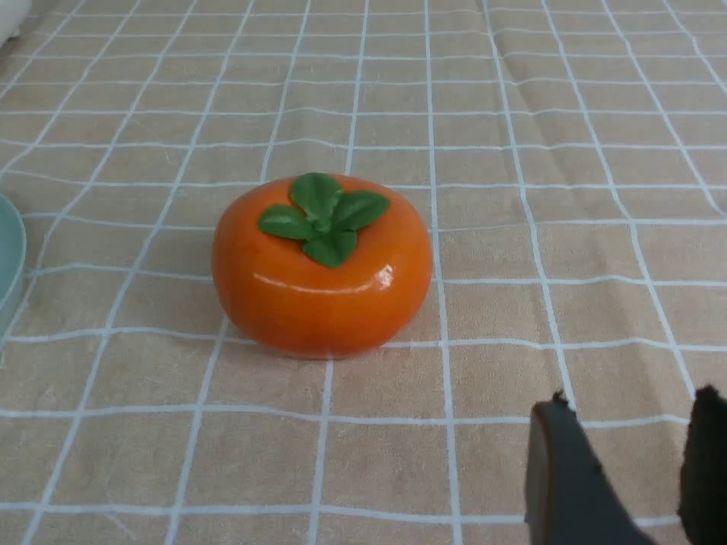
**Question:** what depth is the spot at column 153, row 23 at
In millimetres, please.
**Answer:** 558mm.

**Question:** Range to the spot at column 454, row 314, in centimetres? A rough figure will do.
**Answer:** 30cm.

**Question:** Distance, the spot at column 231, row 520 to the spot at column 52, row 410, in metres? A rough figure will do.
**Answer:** 0.09m.

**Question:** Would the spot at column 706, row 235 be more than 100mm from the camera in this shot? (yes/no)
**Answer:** Yes.

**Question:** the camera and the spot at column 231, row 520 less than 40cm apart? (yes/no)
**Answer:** Yes.

